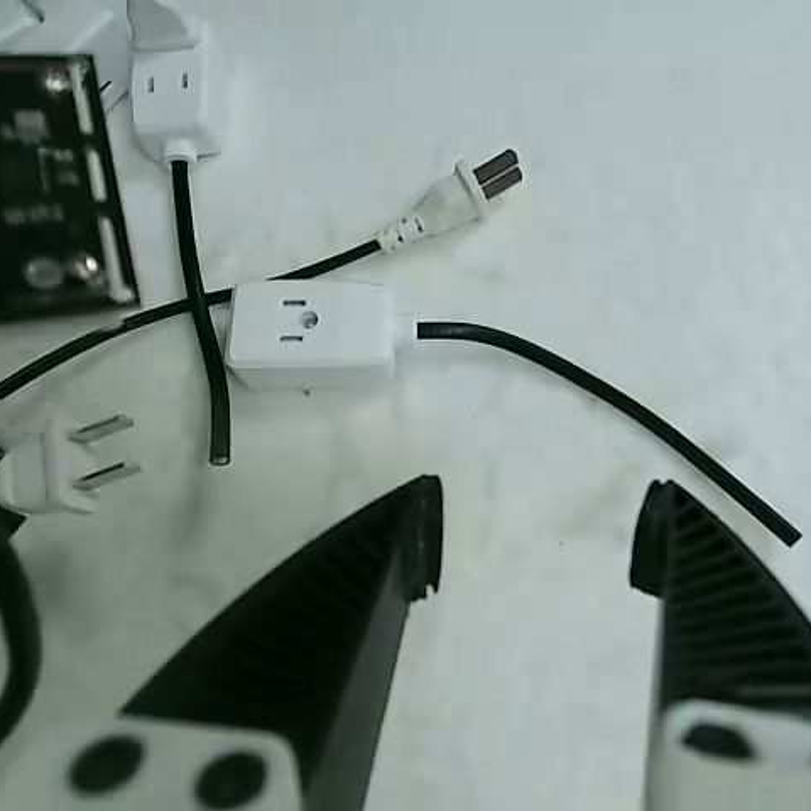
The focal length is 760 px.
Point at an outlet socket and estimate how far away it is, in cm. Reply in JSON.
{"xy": [313, 333], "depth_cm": 22.1}
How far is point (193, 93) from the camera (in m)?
0.263
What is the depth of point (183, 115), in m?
0.260
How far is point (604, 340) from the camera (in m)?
0.239
